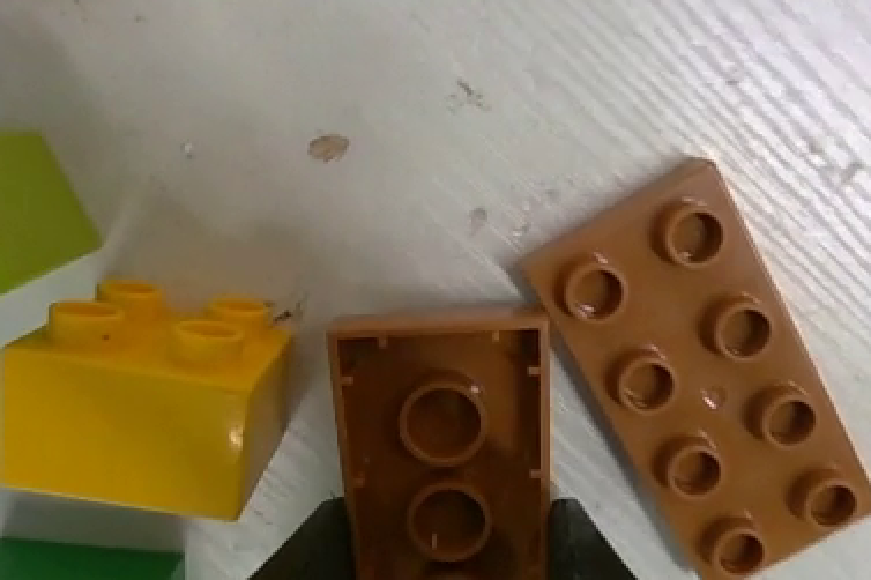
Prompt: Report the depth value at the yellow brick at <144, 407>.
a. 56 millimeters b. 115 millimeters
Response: b

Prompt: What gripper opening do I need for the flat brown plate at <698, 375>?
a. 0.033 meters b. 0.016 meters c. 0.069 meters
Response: a

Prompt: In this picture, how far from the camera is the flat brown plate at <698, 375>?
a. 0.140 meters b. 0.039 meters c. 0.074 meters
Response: a

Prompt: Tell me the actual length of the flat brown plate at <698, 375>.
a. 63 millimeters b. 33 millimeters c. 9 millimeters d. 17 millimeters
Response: a

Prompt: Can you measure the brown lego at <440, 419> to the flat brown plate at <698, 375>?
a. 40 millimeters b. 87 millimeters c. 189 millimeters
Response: a

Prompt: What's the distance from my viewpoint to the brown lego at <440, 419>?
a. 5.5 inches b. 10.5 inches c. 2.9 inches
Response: a

